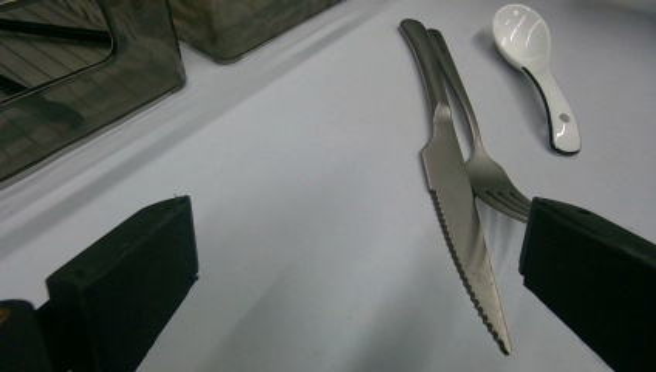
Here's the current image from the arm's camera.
nearer the camera? the surface at (406, 214) or the surface at (652, 174)
Tell me briefly.
Answer:
the surface at (406, 214)
nearer the camera? the surface at (580, 160) or the surface at (451, 197)
Tell me briefly.
Answer:
the surface at (451, 197)
nearer the camera? the surface at (438, 127) or the surface at (113, 146)
Tell me briefly.
Answer:
the surface at (113, 146)
camera to the surface at (17, 70) distance pls
(Unit: centimetres) Tell me briefly.
Answer:
About 18.4 centimetres from the camera.
